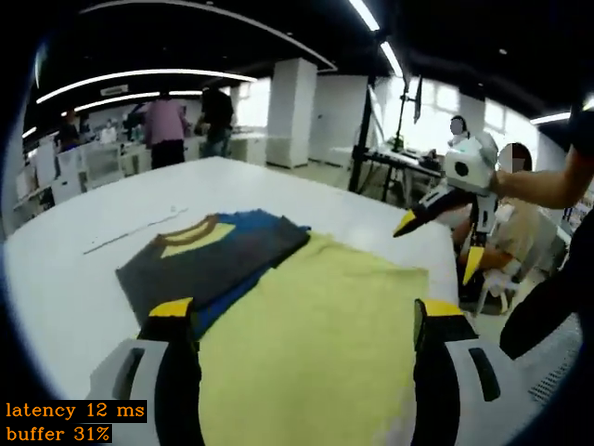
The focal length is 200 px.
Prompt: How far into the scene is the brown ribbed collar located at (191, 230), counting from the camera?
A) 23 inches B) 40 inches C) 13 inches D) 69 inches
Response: C

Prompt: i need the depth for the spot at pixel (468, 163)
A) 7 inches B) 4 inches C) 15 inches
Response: A

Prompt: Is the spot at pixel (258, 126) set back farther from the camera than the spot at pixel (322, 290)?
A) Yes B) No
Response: A

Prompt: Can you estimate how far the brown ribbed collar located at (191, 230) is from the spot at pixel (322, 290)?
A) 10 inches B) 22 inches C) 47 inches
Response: A

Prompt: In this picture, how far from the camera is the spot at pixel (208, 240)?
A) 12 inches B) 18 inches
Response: A

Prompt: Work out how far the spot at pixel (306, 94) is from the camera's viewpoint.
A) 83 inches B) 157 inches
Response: B

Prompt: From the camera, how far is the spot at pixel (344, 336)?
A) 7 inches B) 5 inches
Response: A

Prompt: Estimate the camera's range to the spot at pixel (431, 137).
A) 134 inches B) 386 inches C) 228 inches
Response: A

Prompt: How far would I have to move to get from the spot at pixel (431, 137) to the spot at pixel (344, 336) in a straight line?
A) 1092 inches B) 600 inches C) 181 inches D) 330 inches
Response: C

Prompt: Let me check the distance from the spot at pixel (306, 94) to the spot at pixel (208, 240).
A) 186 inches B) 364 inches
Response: A

